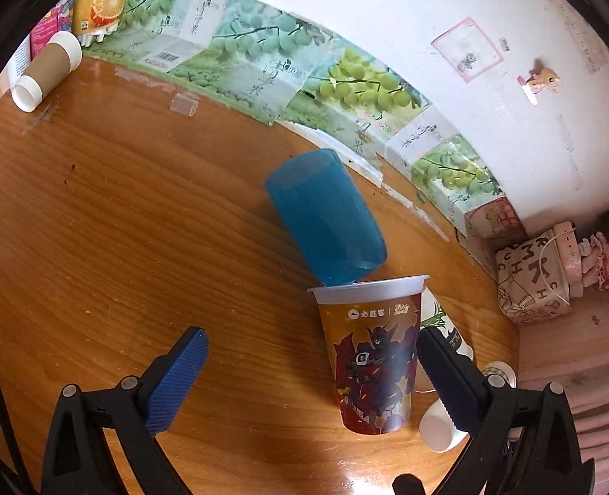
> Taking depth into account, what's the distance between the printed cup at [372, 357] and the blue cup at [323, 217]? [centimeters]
About 10.1 centimeters apart.
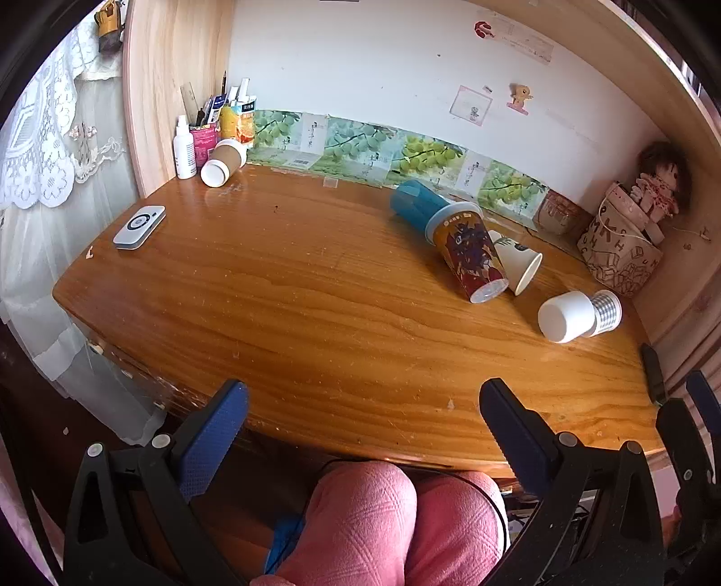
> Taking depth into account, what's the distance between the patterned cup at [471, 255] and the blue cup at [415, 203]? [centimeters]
About 13.1 centimeters apart.
